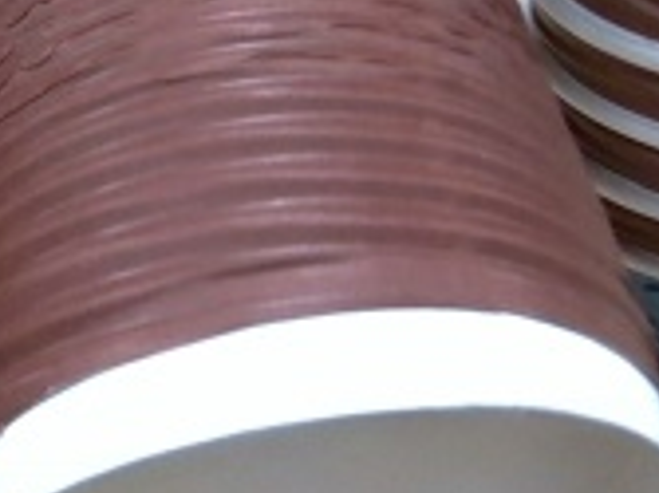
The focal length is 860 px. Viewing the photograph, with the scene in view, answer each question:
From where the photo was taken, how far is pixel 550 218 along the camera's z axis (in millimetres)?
70

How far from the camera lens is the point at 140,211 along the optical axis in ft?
0.199

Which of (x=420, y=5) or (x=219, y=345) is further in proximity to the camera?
(x=420, y=5)

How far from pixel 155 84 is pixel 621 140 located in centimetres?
10.4

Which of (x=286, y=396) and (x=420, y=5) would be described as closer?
(x=286, y=396)

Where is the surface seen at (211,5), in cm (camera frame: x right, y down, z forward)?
(-1.0, -1.9, 6.9)

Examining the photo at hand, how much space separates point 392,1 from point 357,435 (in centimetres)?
3.7

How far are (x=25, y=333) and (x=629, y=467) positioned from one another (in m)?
0.046

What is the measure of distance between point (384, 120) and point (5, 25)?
0.114 ft

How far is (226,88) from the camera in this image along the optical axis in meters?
0.065

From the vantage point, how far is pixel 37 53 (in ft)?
0.228

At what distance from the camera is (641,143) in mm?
147

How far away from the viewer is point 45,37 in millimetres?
70

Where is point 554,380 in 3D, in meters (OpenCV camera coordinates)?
(0.015, 0.009, 0.061)

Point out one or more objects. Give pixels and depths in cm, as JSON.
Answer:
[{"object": "cup", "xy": [274, 242], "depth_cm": 5.9}]

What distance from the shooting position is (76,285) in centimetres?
6.0

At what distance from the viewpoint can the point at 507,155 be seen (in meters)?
0.071
